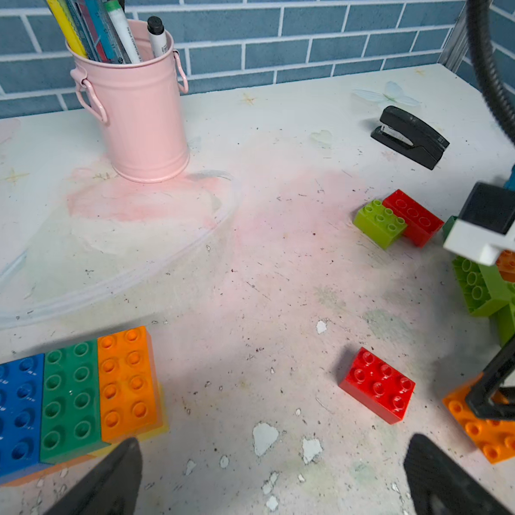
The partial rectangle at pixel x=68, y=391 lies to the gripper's left.
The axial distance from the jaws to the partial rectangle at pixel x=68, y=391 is 7.1 centimeters.
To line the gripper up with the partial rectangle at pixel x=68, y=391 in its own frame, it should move 13.1 centimeters left and 5.7 centimeters down.
